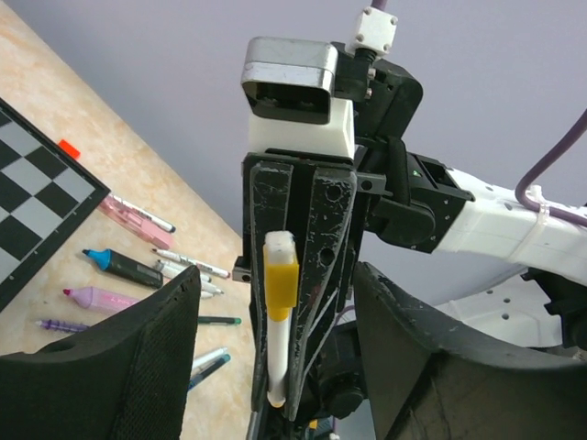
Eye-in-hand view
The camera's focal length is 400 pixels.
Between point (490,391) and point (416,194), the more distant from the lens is point (416,194).
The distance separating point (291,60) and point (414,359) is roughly 14cm.
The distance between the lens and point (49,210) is 38cm.
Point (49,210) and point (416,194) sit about 35cm from each other.
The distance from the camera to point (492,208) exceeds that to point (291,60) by 14cm.
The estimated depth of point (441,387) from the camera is 7cm.
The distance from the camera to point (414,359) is 8cm.
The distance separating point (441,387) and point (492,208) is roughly 29cm.
